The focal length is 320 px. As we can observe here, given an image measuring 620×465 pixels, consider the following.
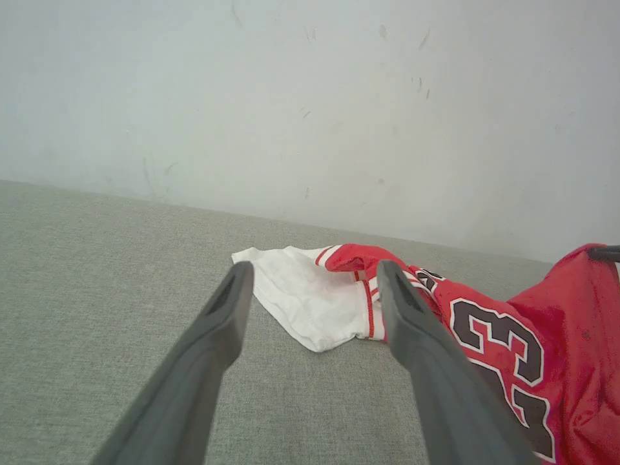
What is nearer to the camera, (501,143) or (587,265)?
(587,265)

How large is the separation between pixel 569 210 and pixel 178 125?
76.1 centimetres

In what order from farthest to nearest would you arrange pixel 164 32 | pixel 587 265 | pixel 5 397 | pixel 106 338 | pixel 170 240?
pixel 164 32 → pixel 170 240 → pixel 587 265 → pixel 106 338 → pixel 5 397

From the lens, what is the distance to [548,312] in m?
0.246

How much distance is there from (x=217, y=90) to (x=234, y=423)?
1.435 feet

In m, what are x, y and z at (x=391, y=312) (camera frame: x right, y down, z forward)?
(0.022, 0.022, 0.086)

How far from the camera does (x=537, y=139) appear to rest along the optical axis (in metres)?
0.544

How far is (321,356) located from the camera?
0.232 meters

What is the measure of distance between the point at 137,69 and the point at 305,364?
46.0 cm

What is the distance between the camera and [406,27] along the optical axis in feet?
1.452

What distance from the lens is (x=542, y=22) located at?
44.7cm

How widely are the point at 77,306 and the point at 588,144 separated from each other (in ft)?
2.572

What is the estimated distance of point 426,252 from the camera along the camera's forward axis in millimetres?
432

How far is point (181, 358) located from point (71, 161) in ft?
1.894

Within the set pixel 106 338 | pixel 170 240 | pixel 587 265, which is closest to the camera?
pixel 106 338

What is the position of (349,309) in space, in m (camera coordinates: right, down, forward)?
(0.031, 0.062, 0.258)

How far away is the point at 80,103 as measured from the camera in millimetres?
467

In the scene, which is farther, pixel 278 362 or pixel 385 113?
pixel 385 113

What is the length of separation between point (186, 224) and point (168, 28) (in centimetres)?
27.7

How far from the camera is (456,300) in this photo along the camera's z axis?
24.9 cm

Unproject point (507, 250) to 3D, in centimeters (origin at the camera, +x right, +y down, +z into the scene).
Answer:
(42.4, 3.9, 66.9)

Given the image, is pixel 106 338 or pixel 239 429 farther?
pixel 106 338

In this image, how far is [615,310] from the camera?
23.0cm
